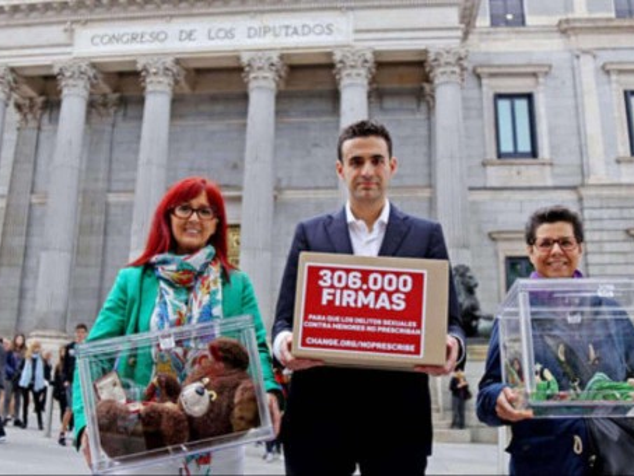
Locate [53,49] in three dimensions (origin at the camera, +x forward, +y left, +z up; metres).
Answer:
(23.20, 9.54, 6.82)

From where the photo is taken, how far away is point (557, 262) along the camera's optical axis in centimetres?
353

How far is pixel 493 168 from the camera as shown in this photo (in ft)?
78.7

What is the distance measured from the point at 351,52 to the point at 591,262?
36.6 ft

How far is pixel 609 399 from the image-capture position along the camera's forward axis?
2.90 m

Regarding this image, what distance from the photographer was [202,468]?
10.1 ft

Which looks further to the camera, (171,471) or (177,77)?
(177,77)

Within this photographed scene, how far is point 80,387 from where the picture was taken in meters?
2.89

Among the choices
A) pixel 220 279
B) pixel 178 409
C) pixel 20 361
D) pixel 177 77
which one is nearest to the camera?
pixel 178 409

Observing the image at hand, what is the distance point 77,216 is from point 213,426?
23.2 meters

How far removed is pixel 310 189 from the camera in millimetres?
24655

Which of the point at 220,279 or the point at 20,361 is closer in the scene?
the point at 220,279

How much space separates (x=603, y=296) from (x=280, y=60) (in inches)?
802

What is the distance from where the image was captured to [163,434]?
8.98ft

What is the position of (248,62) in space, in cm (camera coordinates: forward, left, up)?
(2216, 236, 605)

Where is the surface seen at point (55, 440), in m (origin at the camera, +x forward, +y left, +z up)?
(12.42, 5.08, -3.92)

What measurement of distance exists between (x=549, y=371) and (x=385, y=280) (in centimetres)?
86

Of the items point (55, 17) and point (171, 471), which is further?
point (55, 17)

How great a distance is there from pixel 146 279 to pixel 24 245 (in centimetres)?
2403

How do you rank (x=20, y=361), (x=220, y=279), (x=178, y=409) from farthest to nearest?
1. (x=20, y=361)
2. (x=220, y=279)
3. (x=178, y=409)

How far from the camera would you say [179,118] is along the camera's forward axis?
25808mm

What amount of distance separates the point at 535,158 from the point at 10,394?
18880 mm

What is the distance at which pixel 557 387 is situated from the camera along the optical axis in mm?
2913
